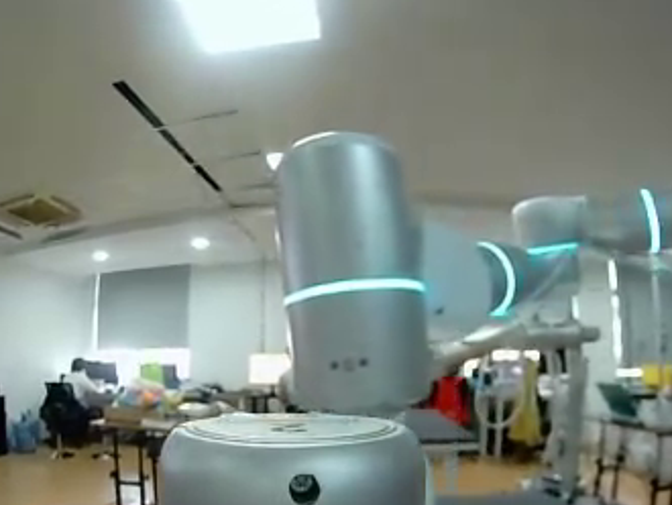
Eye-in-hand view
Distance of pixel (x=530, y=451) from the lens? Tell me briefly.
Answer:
The range from the camera to pixel (x=530, y=451) is 397 centimetres.
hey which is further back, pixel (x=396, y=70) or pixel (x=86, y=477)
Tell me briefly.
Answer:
Comparing pixel (x=396, y=70) with pixel (x=86, y=477), the object at greater depth is pixel (x=86, y=477).
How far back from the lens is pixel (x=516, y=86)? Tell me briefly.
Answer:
The range from the camera to pixel (x=516, y=86) is 239 centimetres.
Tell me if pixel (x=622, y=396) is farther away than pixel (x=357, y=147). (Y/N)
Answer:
Y
